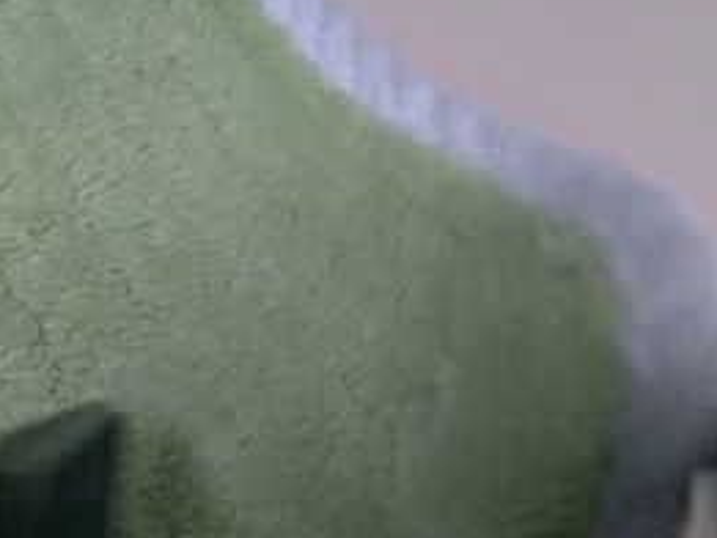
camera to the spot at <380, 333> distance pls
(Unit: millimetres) 115 mm
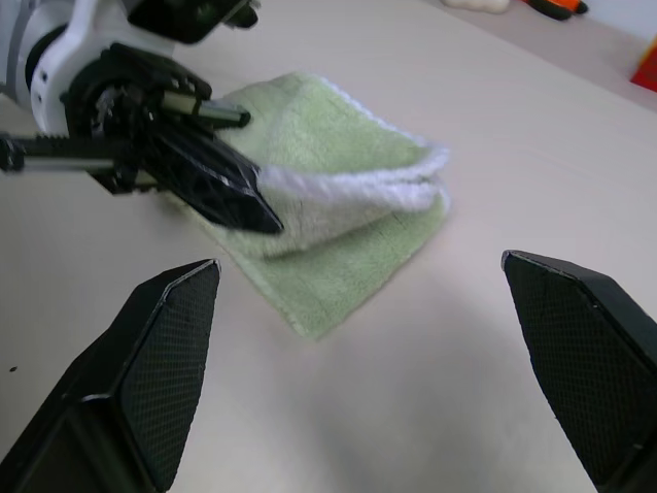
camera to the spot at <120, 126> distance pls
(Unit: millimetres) 160 mm
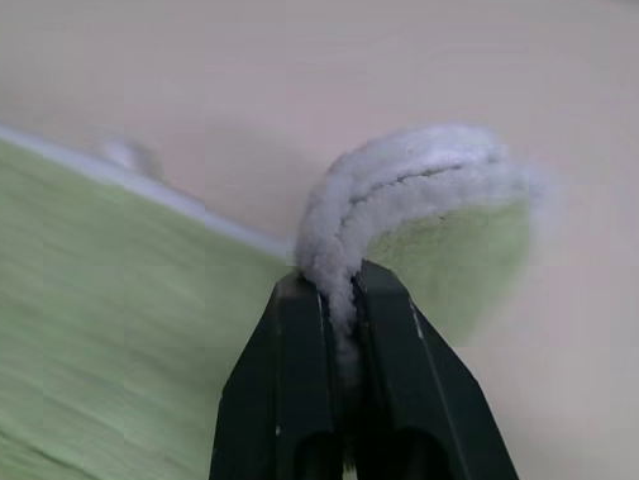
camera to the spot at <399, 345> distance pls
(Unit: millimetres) 67 mm
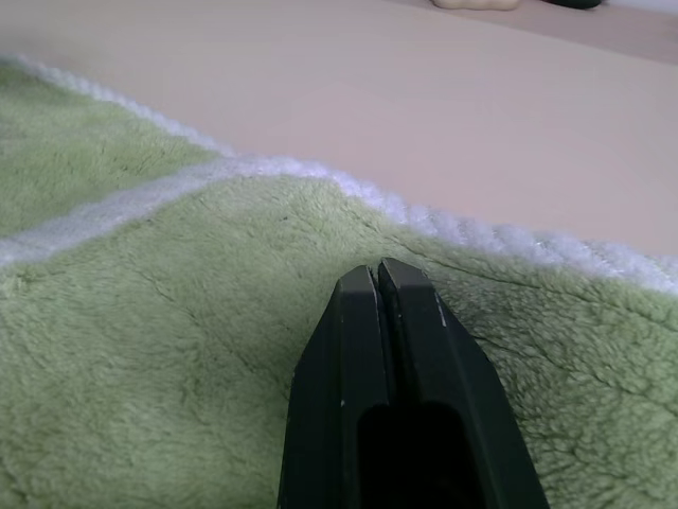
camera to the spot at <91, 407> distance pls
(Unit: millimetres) 78 mm
